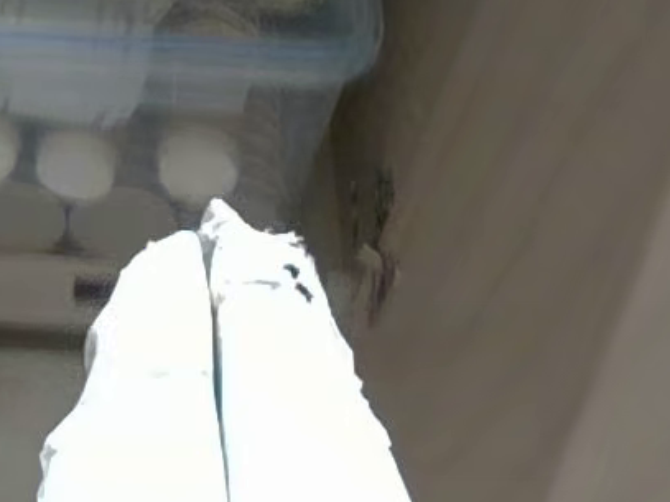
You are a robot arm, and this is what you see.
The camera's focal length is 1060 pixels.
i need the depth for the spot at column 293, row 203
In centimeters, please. 77.9 cm
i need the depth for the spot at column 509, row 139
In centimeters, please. 52.7 cm
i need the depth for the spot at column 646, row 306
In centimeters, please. 40.9 cm
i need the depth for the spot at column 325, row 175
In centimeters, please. 84.5 cm
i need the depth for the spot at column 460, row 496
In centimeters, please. 57.7 cm
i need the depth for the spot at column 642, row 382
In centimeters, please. 41.3 cm
